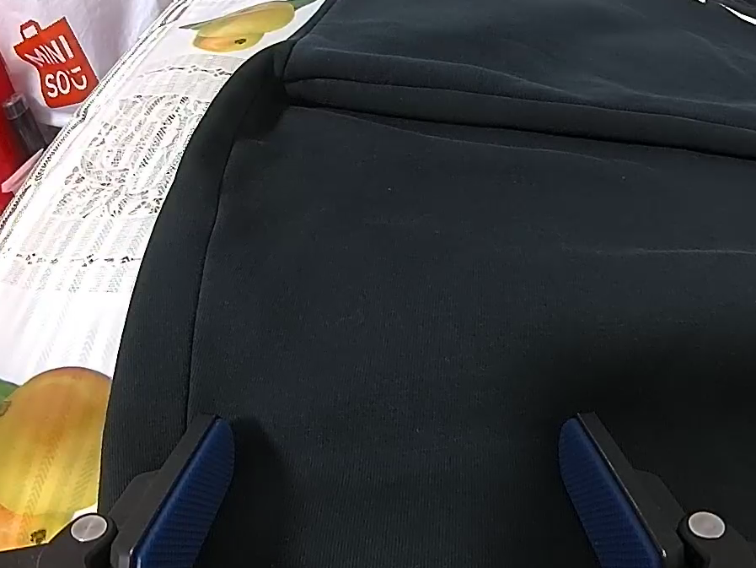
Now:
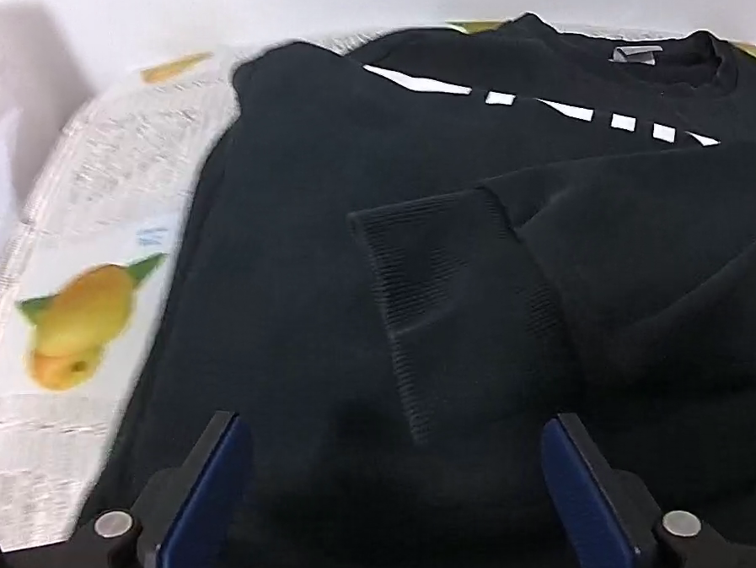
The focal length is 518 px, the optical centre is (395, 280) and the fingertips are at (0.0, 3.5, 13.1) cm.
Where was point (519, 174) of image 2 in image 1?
[584, 9]
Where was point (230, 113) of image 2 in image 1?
out of view
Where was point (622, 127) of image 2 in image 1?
out of view
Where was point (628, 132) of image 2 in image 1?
out of view
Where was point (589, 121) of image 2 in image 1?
out of view
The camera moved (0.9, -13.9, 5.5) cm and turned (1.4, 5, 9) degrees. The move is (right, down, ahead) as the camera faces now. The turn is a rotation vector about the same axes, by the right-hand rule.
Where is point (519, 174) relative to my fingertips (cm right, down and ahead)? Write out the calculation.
In image 1: (584, 9)
Lens distortion: too large to triangulate
Estimated depth ≈ 20.4 cm
Right of the camera ≈ 5.1 cm
Down from the camera ≈ -4.3 cm
From the fingertips = (right, down, depth) - fingertips = (5.1, -4.3, 20.4) - (0.0, 3.5, 13.1) = (5.1, -7.8, 7.3) cm
Between the fingers? no
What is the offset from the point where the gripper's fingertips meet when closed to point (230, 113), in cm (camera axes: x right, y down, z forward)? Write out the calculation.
In image 1: out of view, so can't triangulate
Estimated depth ≈ 30.1 cm
Right of the camera ≈ -10.4 cm
Down from the camera ≈ -10.5 cm
From the fingertips = (right, down, depth) - fingertips = (-10.4, -10.5, 30.1) - (0.0, 3.5, 13.1) = (-10.4, -14.0, 17.0) cm
Between the fingers? no
